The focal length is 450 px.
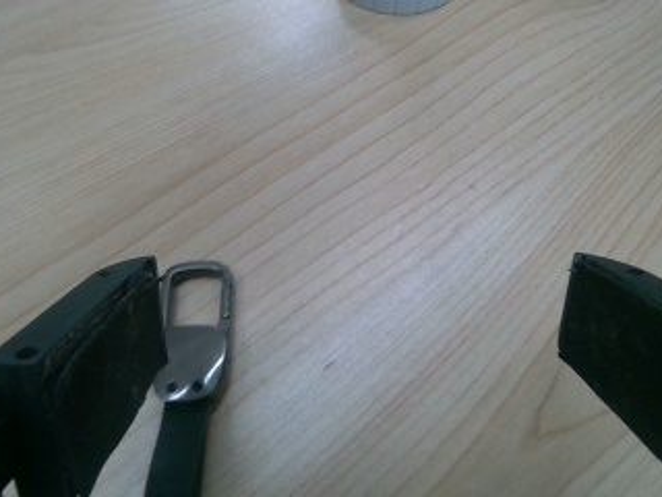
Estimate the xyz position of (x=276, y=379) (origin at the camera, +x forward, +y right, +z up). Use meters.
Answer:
(0.127, -0.016, -0.037)

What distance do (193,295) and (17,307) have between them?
55 millimetres

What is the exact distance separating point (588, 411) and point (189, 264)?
123 mm

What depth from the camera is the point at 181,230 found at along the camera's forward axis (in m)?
0.149

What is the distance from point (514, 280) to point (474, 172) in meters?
0.042

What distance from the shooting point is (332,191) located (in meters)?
0.158

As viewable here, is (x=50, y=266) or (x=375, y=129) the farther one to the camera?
(x=375, y=129)

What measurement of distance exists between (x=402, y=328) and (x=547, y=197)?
0.071 meters

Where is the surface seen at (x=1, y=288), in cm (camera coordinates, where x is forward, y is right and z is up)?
(13.9, -10.5, -1.3)

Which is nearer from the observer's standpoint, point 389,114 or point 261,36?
point 389,114

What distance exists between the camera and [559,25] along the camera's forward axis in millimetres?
200

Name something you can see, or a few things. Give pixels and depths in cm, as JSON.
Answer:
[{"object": "key clip", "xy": [191, 342], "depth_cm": 12.5}]

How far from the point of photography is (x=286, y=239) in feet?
0.487

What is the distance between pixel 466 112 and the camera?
0.575 feet

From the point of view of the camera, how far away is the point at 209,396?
119mm

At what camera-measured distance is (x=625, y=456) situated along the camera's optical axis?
11.9 cm

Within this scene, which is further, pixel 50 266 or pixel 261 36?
pixel 261 36

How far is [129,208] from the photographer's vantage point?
153mm
